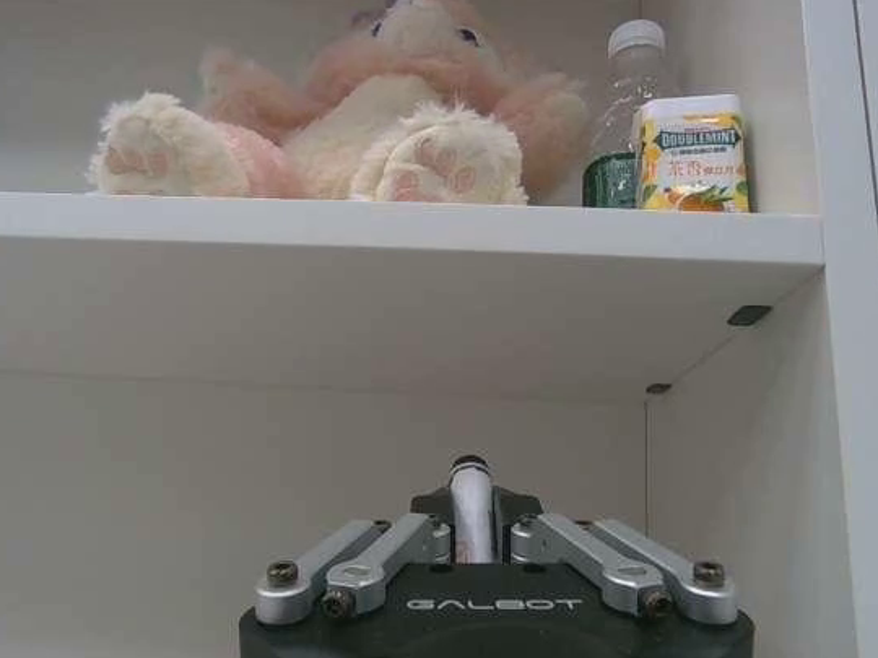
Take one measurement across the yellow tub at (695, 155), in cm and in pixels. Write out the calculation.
True size ≈ 4.5 cm
Opposite edges: (634, 160), (745, 152)
Apparent size = √((745 − 634)² + (160 − 152)²) = 111 px
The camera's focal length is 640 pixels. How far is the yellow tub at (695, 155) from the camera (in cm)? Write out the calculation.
Depth = focal length × true size / apparent size = 640 × 4.5 / 111 = 25.9 cm
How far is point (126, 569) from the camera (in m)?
0.427
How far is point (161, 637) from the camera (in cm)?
41.5
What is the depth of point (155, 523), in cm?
43.4
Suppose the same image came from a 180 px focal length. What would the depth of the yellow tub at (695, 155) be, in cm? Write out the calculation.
Depth = focal length × true size / apparent size = 180 × 4.5 / 111 = 7.3 cm
